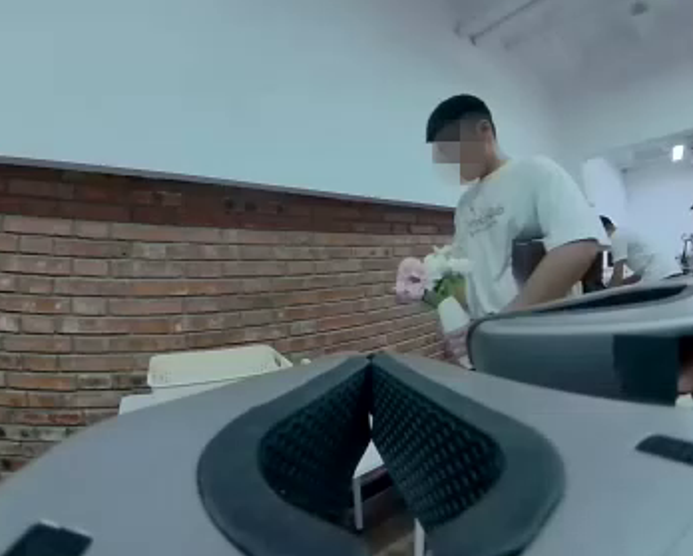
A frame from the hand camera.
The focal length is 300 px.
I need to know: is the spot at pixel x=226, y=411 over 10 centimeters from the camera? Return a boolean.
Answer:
False
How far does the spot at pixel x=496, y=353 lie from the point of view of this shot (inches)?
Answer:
Its depth is about 3.7 inches.
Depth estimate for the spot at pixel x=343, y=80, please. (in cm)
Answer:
The camera is 108.2 centimeters from the spot at pixel x=343, y=80.
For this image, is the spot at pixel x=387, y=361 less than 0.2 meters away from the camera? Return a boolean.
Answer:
True
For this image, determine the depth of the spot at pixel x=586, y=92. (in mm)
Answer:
Roughly 2240 millimeters.
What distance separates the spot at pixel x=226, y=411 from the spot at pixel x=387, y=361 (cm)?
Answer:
Around 5.5 centimeters, point to point.
